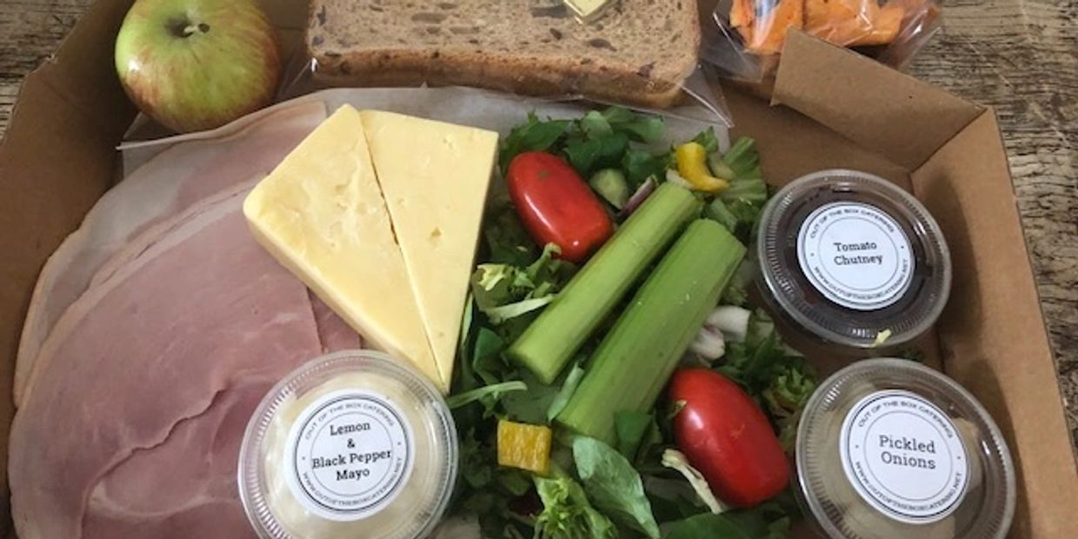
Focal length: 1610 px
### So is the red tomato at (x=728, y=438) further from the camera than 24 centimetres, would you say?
yes

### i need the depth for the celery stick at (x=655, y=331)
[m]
about 0.518 metres

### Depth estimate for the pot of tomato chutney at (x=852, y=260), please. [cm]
about 54.5 centimetres

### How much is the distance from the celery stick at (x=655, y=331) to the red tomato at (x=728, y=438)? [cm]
about 4.2 centimetres

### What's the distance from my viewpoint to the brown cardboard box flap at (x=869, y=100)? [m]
about 0.577 metres

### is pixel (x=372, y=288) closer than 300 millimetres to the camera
no

